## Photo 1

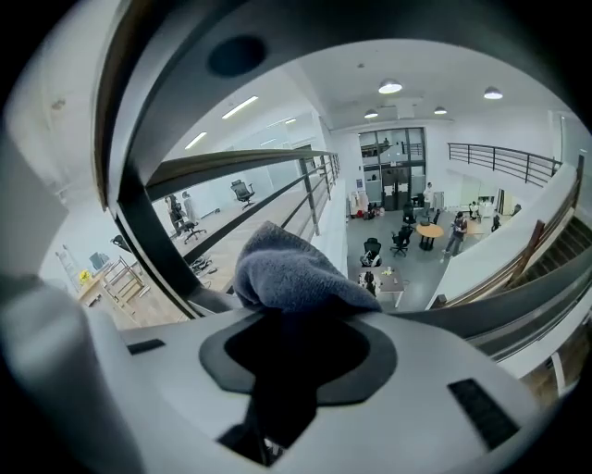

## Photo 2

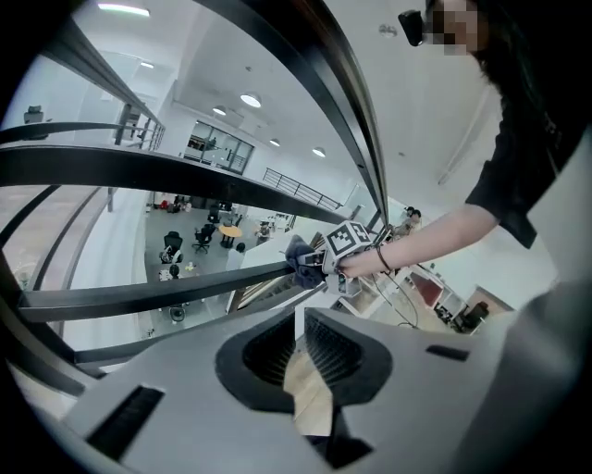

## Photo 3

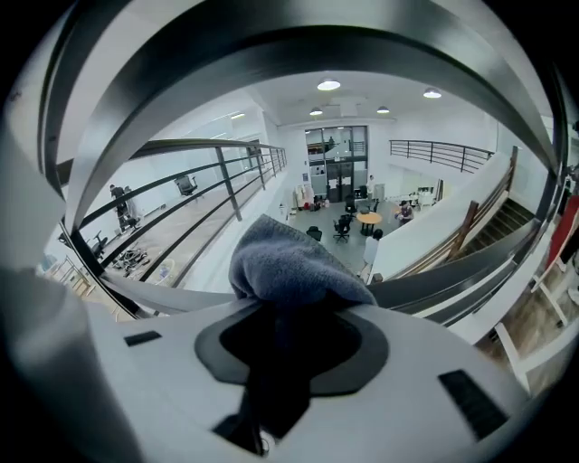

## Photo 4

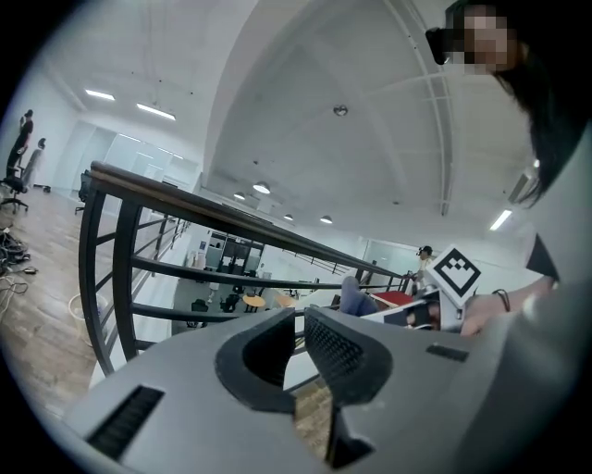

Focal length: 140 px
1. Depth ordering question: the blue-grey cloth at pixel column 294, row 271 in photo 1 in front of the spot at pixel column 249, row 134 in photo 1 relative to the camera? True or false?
true
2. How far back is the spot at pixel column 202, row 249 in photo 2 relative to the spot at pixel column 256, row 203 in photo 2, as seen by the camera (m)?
approx. 4.65 m
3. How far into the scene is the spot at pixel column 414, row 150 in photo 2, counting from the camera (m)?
approx. 2.61 m
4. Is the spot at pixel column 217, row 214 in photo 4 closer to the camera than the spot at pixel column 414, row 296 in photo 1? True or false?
true
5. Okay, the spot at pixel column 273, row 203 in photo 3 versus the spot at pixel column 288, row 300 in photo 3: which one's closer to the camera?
the spot at pixel column 288, row 300 in photo 3
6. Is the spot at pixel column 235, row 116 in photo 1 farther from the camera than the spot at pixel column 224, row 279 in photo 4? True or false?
true
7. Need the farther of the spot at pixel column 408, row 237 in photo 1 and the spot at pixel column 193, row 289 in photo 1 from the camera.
the spot at pixel column 408, row 237 in photo 1
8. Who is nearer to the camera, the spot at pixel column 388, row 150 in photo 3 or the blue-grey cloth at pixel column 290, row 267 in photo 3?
the blue-grey cloth at pixel column 290, row 267 in photo 3
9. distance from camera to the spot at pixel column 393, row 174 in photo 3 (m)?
approx. 6.74 m
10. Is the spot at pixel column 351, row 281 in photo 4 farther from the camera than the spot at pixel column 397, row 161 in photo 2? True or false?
false
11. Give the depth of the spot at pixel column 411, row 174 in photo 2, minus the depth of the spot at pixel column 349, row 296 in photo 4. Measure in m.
3.30 m
